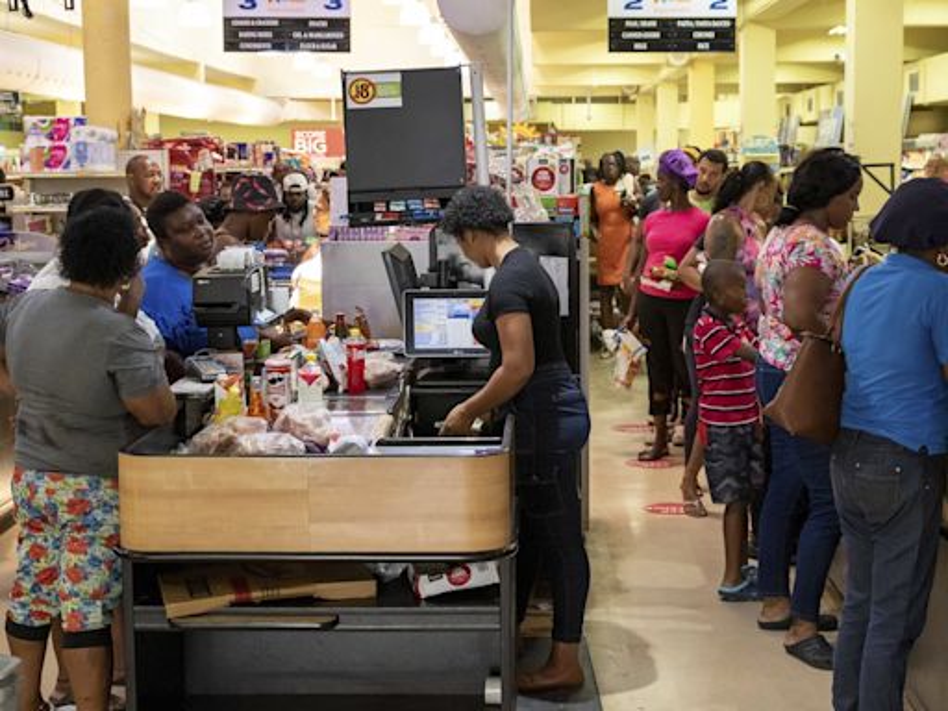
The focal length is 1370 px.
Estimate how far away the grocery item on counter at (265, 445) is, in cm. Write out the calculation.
Edge pixels: (235, 444), (305, 444)
Real size ≈ 18.2 cm
Size in the image = 305 − 235 = 70 px
Depth = focal length × real size ÷ size in the image = 1370 × 18.2 ÷ 70 = 356.2 cm
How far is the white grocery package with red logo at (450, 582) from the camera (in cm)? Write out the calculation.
Edge pixels: (412, 584), (499, 576)
Real size ≈ 23.1 cm
Size in the image = √((499 − 412)² + (584 − 576)²) = 87 px
Depth = focal length × real size ÷ size in the image = 1370 × 23.1 ÷ 87 = 363.8 cm
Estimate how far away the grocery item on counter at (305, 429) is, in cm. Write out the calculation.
Edge pixels: (281, 410), (337, 436)
Real size ≈ 16.9 cm
Size in the image = √((337 − 281)² + (436 − 410)²) = 62 px
Depth = focal length × real size ÷ size in the image = 1370 × 16.9 ÷ 62 = 373.4 cm
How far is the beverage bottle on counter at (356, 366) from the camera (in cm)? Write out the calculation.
Edge pixels: (355, 339), (357, 394)
Real size ≈ 19.6 cm
Size in the image = √((357 − 355)² + (394 − 339)²) = 55 px
Depth = focal length × real size ÷ size in the image = 1370 × 19.6 ÷ 55 = 488.2 cm
